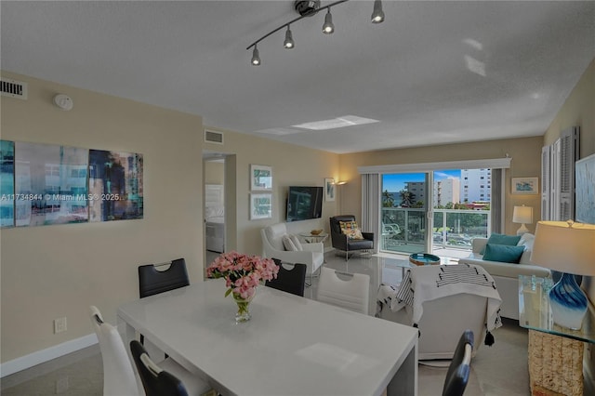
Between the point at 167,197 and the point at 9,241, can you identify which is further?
the point at 167,197

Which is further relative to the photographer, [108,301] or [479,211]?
[479,211]

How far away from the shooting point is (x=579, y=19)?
171 cm

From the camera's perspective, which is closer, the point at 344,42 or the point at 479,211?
the point at 344,42

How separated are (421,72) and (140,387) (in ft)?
9.86

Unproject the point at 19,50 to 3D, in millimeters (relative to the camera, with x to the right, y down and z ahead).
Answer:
(-2031, -1075, 2088)

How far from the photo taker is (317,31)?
185 centimetres

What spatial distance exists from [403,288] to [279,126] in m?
2.97

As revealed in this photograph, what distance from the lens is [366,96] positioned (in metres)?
3.05

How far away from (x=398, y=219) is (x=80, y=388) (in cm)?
646

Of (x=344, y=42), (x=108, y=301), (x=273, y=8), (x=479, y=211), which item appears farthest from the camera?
(x=479, y=211)

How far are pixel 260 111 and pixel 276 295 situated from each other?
2.38 metres

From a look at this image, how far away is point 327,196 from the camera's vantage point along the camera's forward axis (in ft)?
23.8

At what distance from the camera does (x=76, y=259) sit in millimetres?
2803

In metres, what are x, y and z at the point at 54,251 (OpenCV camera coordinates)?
(-2.27, 0.50, 2.67)

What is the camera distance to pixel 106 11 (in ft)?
5.40

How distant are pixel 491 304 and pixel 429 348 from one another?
2.11ft

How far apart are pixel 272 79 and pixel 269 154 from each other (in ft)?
9.53

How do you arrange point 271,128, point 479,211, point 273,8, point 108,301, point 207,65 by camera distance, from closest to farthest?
point 273,8
point 207,65
point 108,301
point 271,128
point 479,211

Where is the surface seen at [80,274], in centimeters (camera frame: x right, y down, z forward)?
(-214, 76, 283)

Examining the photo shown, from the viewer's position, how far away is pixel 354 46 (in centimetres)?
203

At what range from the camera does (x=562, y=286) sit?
1856mm

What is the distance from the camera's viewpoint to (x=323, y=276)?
226cm
